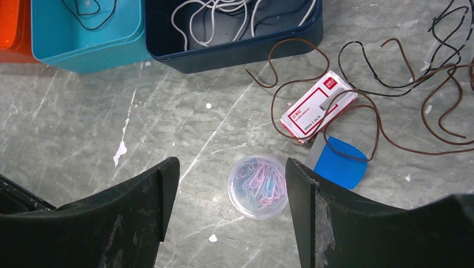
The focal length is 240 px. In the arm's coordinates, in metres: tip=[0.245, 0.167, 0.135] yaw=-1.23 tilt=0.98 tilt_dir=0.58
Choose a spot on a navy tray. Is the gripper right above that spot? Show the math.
Navy tray: pixel (280, 14)
Spot straight below the gripper: (263, 158)
Gap right in the picture ≈ 0.010 m
Gap up in the picture ≈ 0.160 m
Picture right, in the arm's axes = (cos(yaw), sin(yaw)) = (cos(-1.23), sin(-1.23)) = (0.334, -0.942)
Picture up, in the arm's axes = (-sin(yaw), cos(yaw)) = (0.942, 0.334)
Move = gap right · picture right + gap up · picture up = 0.010 · (0.334, -0.942) + 0.160 · (0.942, 0.334) = (0.154, 0.044) m
New position = tip + move = (0.245, 0.167) + (0.154, 0.044) = (0.399, 0.211) m
Length of the move = √(0.154² + 0.044²) = 0.160 m
Lined up (within 0.02 m)? 0.160 ≥ 0.02, so no
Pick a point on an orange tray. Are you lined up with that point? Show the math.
Orange tray: pixel (15, 36)
Spot straight below the gripper: (263, 158)
Gap right in the picture ≈ -0.352 m
Gap up in the picture ≈ 0.166 m
Picture right, in the arm's axes = (cos(yaw), sin(yaw)) = (cos(-1.23), sin(-1.23)) = (0.334, -0.942)
Picture up, in the arm's axes = (-sin(yaw), cos(yaw)) = (0.942, 0.334)
Move = gap right · picture right + gap up · picture up = -0.352 · (0.334, -0.942) + 0.166 · (0.942, 0.334) = (0.039, 0.387) m
New position = tip + move = (0.245, 0.167) + (0.039, 0.387) = (0.284, 0.554) m
Length of the move = √(0.039² + 0.387²) = 0.389 m
Lined up (within 0.02 m)? 0.389 ≥ 0.02, so no
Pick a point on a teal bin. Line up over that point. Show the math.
Teal bin: pixel (55, 34)
Spot straight below the gripper: (263, 158)
Gap right in the picture ≈ -0.320 m
Gap up in the picture ≈ 0.177 m
Picture right, in the arm's axes = (cos(yaw), sin(yaw)) = (cos(-1.23), sin(-1.23)) = (0.334, -0.942)
Picture up, in the arm's axes = (-sin(yaw), cos(yaw)) = (0.942, 0.334)
Move = gap right · picture right + gap up · picture up = -0.320 · (0.334, -0.942) + 0.177 · (0.942, 0.334) = (0.060, 0.361) m
New position = tip + move = (0.245, 0.167) + (0.060, 0.361) = (0.305, 0.528) m
Length of the move = √(0.060² + 0.361²) = 0.366 m
Lined up before moving (within 0.02 m)? 0.366 ≥ 0.02, so no
